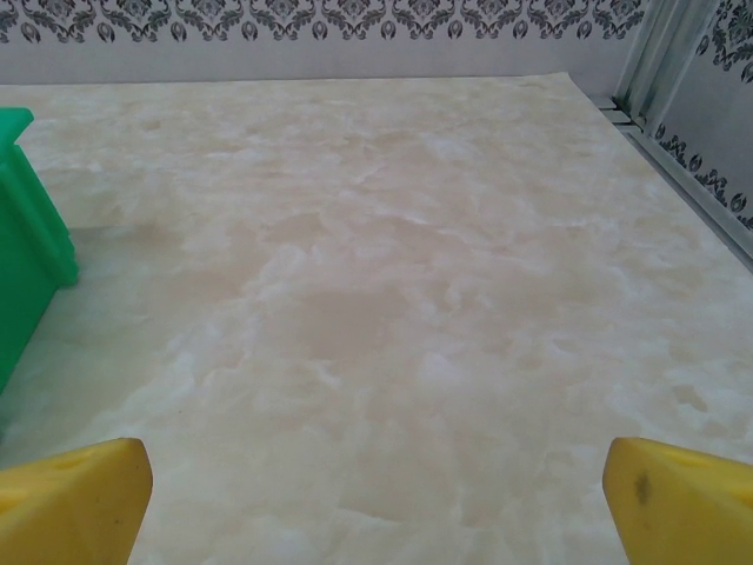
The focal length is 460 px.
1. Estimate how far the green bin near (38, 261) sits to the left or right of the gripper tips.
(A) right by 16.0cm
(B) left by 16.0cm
B
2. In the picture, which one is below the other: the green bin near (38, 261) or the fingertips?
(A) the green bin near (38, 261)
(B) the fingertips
B
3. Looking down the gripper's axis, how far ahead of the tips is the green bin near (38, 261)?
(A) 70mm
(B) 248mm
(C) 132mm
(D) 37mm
C
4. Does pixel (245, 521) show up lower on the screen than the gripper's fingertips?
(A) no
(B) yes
B
